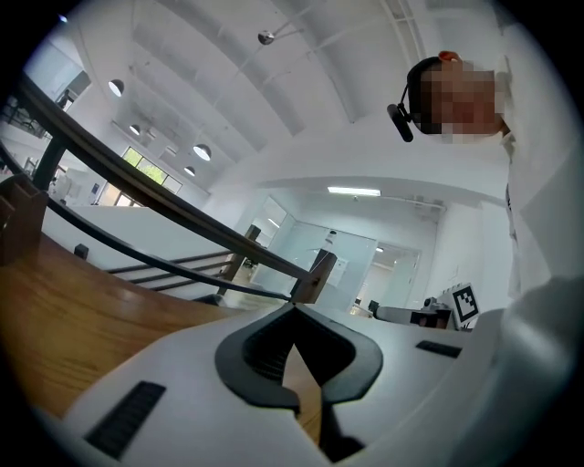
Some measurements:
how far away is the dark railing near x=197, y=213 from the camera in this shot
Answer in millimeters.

~424 mm

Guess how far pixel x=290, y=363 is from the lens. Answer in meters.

~0.354 m

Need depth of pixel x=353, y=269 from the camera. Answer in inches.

~113.6 in

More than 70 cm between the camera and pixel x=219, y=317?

no

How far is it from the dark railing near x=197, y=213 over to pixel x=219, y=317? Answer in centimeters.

~37.2 cm

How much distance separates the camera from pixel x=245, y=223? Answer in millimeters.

~3182 mm

